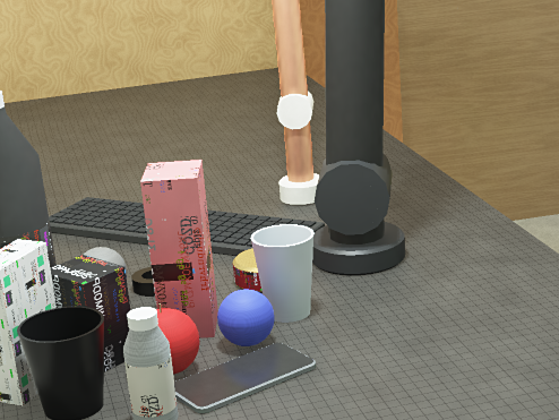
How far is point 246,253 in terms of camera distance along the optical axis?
1562mm

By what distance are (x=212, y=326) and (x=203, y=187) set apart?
6.56 inches

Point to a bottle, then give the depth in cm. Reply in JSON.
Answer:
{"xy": [149, 371], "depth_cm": 118.1}

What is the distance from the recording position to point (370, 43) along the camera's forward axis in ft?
4.833

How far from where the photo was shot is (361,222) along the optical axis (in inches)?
60.27

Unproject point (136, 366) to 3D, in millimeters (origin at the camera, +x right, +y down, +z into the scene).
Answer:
(-145, 158, 1180)

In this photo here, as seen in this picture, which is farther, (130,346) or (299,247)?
(299,247)

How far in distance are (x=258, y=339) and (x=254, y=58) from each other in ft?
4.987

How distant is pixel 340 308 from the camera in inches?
57.18

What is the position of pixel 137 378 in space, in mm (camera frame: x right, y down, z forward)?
(-144, 171, 1185)

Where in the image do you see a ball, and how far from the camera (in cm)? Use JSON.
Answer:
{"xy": [246, 317], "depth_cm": 133.4}

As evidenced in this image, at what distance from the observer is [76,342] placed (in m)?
1.195

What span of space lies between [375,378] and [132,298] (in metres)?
0.405

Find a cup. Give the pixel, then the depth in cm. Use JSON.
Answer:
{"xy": [66, 361], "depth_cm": 120.0}

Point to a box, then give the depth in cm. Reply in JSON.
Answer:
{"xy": [7, 305], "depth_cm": 123.8}

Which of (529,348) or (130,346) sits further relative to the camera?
(529,348)

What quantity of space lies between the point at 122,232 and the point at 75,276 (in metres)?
0.427

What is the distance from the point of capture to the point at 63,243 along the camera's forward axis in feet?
5.756

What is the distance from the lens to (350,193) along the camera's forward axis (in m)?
1.519

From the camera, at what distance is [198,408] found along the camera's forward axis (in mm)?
1224
